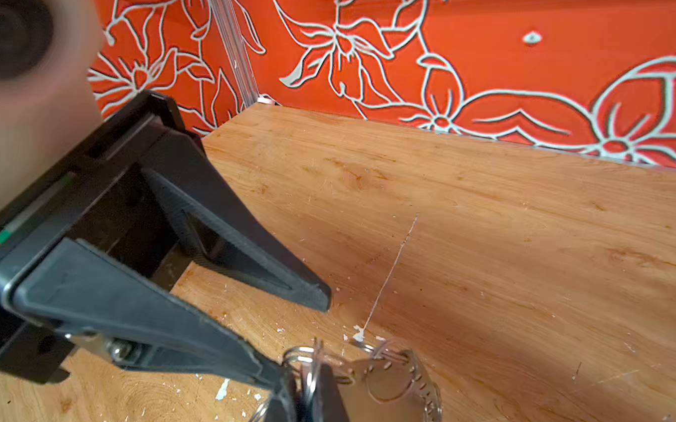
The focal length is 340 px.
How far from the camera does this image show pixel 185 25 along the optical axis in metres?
0.70

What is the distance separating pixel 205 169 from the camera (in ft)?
0.39

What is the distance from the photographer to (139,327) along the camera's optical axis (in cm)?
9.2

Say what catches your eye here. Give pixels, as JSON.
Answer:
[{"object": "plate", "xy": [392, 399]}]

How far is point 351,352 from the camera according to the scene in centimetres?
33.4

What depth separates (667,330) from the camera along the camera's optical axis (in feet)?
1.01

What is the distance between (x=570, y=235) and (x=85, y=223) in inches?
17.32

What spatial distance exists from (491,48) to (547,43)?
0.218ft

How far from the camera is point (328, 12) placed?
613 millimetres

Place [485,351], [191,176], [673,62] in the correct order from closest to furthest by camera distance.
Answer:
[191,176] < [485,351] < [673,62]

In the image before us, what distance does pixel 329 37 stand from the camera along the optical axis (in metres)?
0.64

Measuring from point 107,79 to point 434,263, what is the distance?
0.67 meters

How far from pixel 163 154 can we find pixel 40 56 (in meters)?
0.05

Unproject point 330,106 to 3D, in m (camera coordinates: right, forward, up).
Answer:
(-0.022, 0.747, 0.221)

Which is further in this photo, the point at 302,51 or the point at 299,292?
the point at 302,51

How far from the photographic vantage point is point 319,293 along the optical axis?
0.380ft

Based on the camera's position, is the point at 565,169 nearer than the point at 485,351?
No

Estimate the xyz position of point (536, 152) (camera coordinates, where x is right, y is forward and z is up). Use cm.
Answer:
(27.7, 50.2, 8.0)
